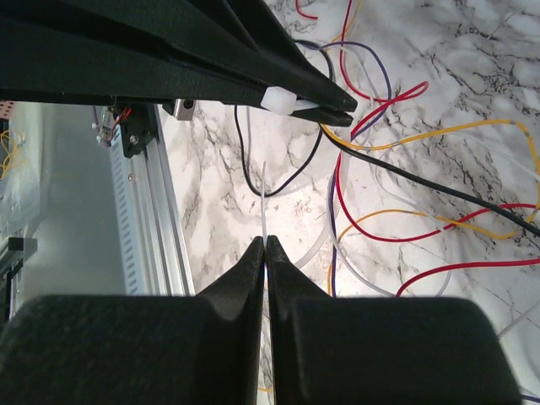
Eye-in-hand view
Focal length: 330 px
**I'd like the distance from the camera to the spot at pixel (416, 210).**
About 21.0 centimetres

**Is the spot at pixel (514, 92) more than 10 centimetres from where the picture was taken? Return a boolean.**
True

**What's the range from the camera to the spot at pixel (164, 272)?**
About 36.2 centimetres

